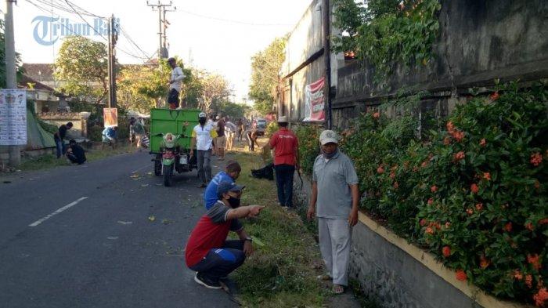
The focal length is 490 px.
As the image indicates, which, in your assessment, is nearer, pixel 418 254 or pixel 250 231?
pixel 418 254

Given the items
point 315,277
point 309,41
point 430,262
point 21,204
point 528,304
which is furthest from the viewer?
point 309,41

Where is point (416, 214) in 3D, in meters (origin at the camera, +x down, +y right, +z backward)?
(0.53, 1.25, -4.23)

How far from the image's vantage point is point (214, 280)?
5441mm

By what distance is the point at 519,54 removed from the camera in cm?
437

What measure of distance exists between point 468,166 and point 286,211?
20.7ft

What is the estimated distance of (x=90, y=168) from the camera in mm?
16594

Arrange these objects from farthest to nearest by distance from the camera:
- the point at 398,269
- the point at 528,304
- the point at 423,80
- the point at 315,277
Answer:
1. the point at 423,80
2. the point at 315,277
3. the point at 398,269
4. the point at 528,304

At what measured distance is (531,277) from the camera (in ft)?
9.55

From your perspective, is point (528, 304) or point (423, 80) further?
point (423, 80)

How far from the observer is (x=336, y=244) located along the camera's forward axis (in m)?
5.38

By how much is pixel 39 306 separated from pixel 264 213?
15.2ft

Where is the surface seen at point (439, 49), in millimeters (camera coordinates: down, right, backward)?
(-1355, 2155, -6316)

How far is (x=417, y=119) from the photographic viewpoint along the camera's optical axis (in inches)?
250

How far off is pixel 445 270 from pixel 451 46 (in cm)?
330

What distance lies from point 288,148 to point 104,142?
64.6ft

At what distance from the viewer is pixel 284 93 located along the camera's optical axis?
91.2ft

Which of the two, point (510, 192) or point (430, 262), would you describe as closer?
point (510, 192)

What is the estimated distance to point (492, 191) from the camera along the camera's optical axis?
3.26m

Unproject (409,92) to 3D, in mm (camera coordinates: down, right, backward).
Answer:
(-868, 1921, -6902)

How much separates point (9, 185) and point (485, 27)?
39.1 feet

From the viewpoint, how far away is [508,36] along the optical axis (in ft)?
15.0

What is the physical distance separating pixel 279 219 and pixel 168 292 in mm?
3564
